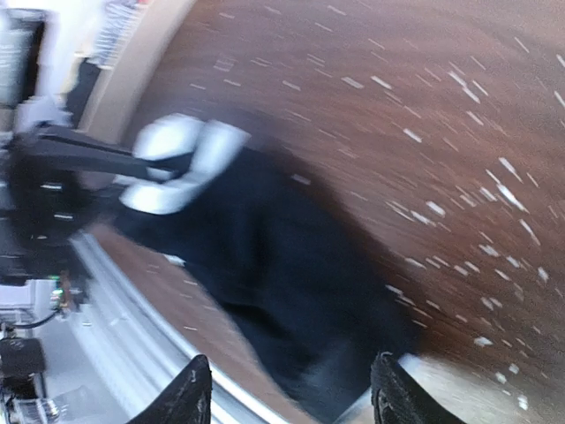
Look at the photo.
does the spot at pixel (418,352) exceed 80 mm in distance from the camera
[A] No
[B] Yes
B
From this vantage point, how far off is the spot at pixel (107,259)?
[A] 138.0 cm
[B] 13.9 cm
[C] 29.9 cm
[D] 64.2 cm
C
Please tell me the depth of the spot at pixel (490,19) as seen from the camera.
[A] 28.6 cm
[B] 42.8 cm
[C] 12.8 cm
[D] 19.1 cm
C
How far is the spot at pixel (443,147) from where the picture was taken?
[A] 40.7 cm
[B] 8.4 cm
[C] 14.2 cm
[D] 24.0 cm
C
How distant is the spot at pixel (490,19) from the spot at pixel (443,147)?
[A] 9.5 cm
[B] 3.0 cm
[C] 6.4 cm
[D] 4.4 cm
A
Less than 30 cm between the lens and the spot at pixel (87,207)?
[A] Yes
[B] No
A
